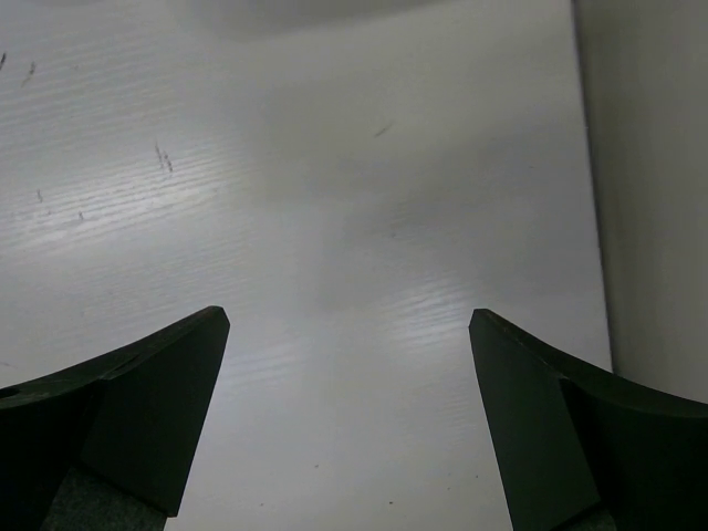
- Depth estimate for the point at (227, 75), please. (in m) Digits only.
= 0.224
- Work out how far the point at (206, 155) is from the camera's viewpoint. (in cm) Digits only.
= 23.4
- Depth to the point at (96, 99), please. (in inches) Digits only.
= 8.8
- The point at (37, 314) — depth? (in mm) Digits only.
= 250
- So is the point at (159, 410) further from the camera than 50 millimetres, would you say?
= Yes
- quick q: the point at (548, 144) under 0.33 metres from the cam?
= Yes
